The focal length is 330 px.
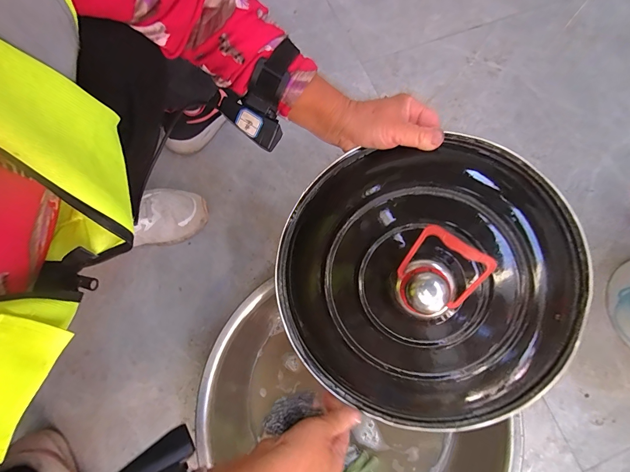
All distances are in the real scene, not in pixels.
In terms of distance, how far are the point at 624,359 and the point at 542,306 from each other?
35.3cm

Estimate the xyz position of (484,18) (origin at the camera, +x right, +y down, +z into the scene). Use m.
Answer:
(0.370, -0.476, 0.726)

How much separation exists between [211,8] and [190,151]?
359 millimetres

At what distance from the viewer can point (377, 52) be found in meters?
0.714

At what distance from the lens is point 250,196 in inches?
23.55

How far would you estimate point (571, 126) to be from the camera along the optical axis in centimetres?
63.0

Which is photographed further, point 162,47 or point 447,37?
point 447,37

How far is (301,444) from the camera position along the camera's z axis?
0.309 metres

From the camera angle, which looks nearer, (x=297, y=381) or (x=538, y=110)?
(x=297, y=381)

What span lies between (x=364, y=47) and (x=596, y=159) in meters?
0.510

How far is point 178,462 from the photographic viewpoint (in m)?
0.291

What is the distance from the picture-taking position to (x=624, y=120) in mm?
676

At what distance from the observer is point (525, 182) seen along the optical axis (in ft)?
1.108

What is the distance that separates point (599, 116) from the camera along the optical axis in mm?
652

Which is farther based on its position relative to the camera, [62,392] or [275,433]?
[62,392]

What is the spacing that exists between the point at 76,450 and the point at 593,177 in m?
0.975

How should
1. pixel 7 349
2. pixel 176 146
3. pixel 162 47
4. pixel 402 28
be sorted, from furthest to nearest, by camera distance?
pixel 402 28
pixel 176 146
pixel 162 47
pixel 7 349

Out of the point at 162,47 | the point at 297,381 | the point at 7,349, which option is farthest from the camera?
the point at 297,381

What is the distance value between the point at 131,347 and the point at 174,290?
107mm

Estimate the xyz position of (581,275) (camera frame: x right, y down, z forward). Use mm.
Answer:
(263, 40, 328)

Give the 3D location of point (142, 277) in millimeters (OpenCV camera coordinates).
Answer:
(-288, 70, 555)

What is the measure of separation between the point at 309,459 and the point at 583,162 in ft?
2.267

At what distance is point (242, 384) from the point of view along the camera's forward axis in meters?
0.509
